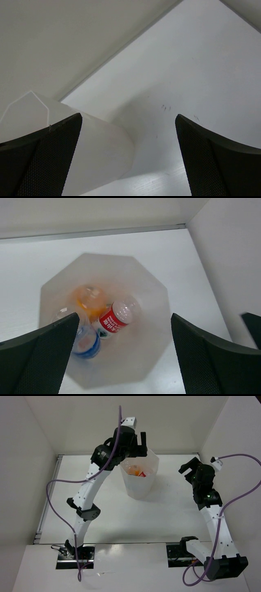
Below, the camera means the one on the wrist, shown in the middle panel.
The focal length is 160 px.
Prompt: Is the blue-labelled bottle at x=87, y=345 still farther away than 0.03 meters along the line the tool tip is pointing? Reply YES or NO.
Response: YES.

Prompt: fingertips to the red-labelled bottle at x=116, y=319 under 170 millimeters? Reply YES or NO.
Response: NO.

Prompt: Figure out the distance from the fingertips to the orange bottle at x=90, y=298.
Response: 251 millimeters.

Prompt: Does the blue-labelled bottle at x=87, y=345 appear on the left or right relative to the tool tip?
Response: Left.

